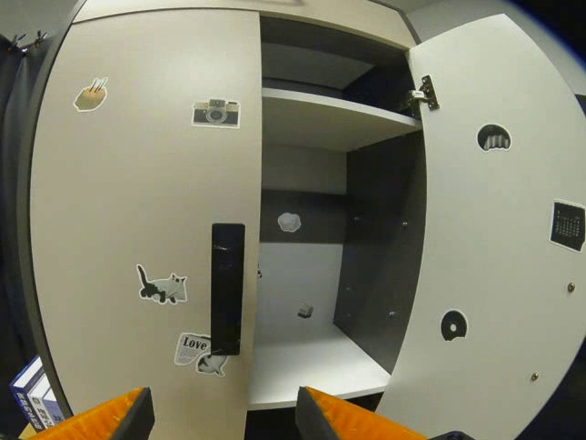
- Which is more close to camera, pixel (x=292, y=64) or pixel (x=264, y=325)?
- Pixel (x=292, y=64).
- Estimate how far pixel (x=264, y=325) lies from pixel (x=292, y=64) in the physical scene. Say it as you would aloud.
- Six hundred seventeen millimetres.
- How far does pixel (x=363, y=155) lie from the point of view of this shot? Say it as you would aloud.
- Five hundred seventy-one millimetres.
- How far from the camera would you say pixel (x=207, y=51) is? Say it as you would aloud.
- Two hundred seventy-three millimetres.
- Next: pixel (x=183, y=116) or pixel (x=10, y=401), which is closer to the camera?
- Pixel (x=183, y=116).
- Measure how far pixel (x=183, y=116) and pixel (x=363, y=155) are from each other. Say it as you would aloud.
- Three hundred ninety-six millimetres.
